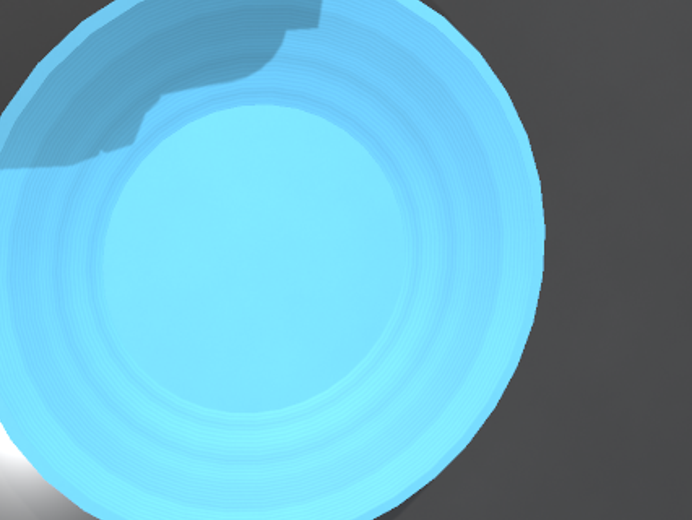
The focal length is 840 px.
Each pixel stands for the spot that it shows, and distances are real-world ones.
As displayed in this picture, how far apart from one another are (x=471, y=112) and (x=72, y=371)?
0.394 ft

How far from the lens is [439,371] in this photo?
0.784ft

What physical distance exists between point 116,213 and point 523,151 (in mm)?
106

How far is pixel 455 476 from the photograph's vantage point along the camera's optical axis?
26.5 cm

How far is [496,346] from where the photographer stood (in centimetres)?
23.7

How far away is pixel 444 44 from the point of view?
212mm

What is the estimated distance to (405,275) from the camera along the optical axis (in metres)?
0.240

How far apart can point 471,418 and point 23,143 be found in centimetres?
13.8

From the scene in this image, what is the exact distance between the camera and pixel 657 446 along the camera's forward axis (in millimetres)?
293

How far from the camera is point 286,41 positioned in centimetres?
20.6

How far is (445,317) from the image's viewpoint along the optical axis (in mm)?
239

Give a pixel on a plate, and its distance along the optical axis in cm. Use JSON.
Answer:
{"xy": [252, 254], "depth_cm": 22.2}

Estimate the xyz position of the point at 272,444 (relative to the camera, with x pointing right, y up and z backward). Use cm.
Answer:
(-2.0, -5.1, -23.0)

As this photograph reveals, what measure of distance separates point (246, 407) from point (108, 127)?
84 millimetres

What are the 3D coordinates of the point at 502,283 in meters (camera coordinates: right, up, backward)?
(0.043, -0.007, -0.236)
